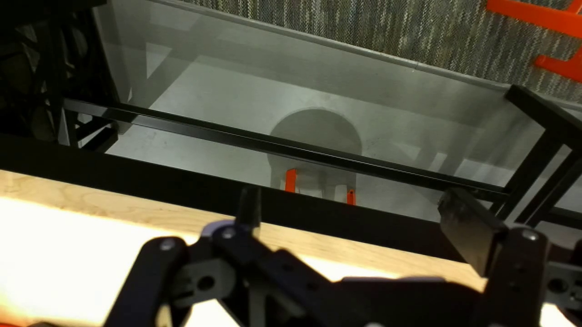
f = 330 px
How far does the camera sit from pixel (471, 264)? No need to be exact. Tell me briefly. The camera sees pixel (471, 264) at a depth of 14 cm.
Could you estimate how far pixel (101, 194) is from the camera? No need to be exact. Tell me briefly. Pixel (101, 194) appears at a camera distance of 31 cm.
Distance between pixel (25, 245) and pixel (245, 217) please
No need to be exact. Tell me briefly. Going straight from pixel (25, 245) to pixel (245, 217) covers 30 cm.
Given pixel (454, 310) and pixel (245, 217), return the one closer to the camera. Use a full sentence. Between pixel (454, 310) and pixel (245, 217), the one closer to the camera is pixel (454, 310).
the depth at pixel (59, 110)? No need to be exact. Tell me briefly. The image puts pixel (59, 110) at a depth of 104 cm.
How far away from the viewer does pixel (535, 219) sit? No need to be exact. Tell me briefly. Pixel (535, 219) is at a depth of 105 cm.
